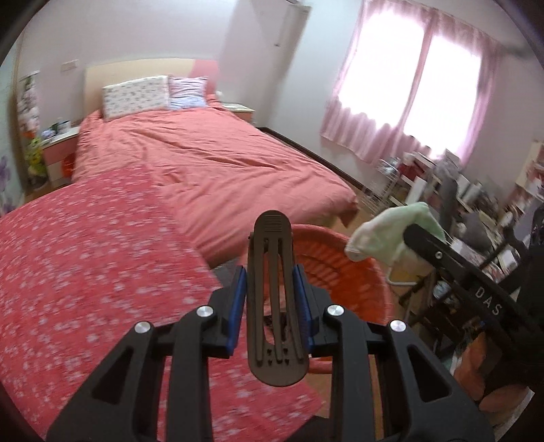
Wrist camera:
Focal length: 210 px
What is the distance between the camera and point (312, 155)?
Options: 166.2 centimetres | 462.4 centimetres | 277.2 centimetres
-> 277.2 centimetres
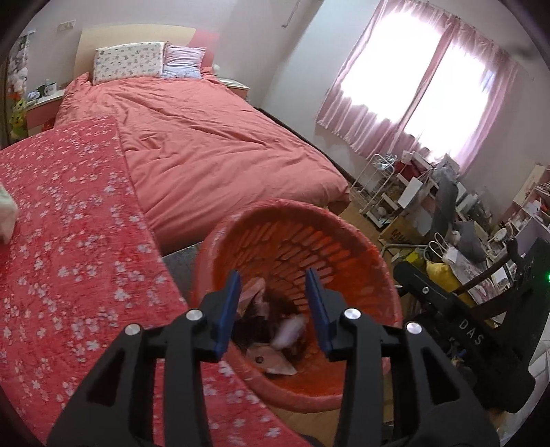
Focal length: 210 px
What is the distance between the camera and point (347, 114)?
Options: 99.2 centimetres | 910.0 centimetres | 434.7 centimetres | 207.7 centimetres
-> 207.7 centimetres
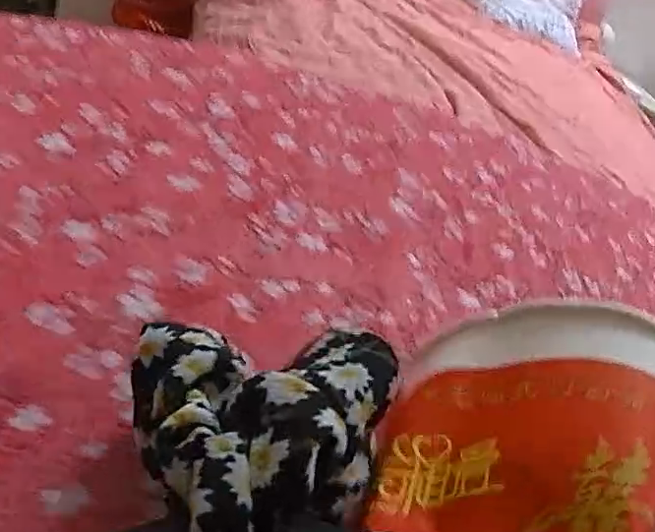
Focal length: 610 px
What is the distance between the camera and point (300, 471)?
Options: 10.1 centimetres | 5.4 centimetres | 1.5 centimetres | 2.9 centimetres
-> 10.1 centimetres
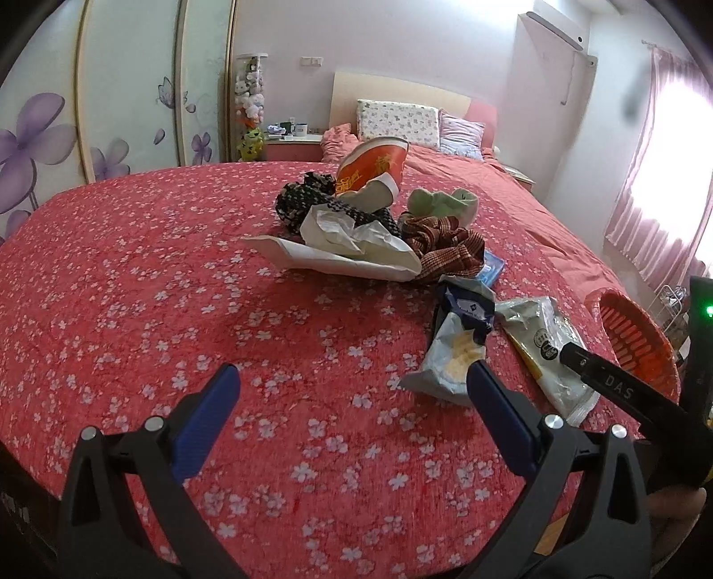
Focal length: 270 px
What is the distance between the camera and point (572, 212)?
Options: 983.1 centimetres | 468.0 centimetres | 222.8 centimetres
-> 222.8 centimetres
